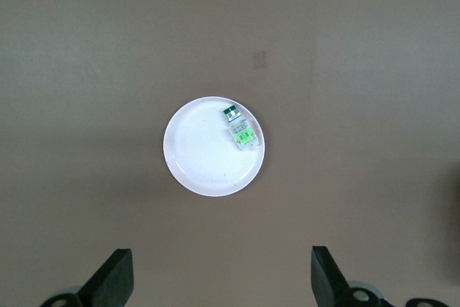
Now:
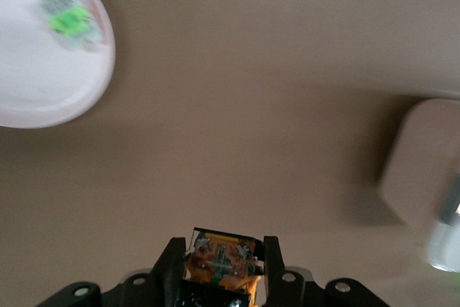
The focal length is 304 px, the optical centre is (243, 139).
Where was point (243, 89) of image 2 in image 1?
[344, 166]
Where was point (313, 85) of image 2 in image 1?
[397, 160]
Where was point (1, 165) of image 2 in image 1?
[198, 220]
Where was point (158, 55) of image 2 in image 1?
[288, 149]
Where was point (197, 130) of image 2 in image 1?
[314, 195]
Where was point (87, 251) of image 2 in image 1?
[240, 285]
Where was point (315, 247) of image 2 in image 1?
hidden
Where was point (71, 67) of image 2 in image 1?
[240, 160]
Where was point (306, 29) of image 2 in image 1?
[385, 122]
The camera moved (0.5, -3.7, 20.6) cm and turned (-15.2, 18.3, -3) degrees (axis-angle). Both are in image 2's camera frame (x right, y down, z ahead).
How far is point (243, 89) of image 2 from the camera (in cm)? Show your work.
Same point in image 1: (344, 166)
Lens distortion: small
Corrected for the turn = (344, 166) rotated by (15.2, -18.3, 3) degrees = (244, 87)
Parallax in y = 87 - 89 = -2 px, too small to triangulate
Depth ≈ 39.1 cm
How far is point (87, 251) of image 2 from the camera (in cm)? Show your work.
Same point in image 1: (240, 285)
Lens distortion: small
Corrected for the turn = (240, 285) rotated by (15.2, -18.3, 3) degrees = (138, 197)
Parallax in y = 197 - 251 = -54 px
Pixels from centre = 197 - 139 = 58 px
Depth = (focal length · move down - pixels from centre · move ahead) / parallax = (304 · (-3.7) - 58 · 20.6) / (-54) = (-1124.8 - 1194.8) / (-54) = -2319.6 / (-54) = 43.0 cm
